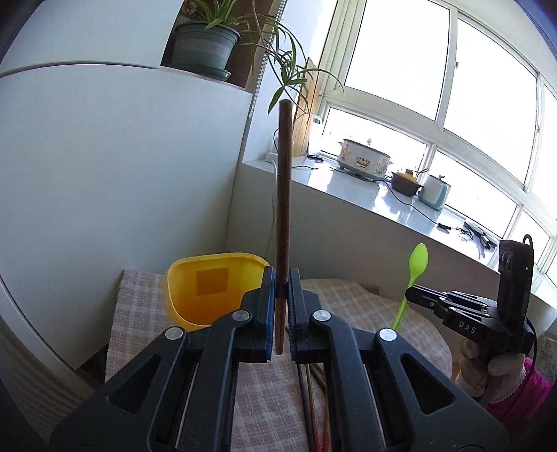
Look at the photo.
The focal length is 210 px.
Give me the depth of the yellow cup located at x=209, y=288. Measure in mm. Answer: 299 mm
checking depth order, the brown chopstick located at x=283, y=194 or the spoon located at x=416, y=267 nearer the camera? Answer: the brown chopstick
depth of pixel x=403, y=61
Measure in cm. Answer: 83.7 cm
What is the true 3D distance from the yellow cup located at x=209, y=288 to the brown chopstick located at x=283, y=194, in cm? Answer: 26.3 cm
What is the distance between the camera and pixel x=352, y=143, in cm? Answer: 90.4 cm
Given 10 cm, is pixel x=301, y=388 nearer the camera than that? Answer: nope
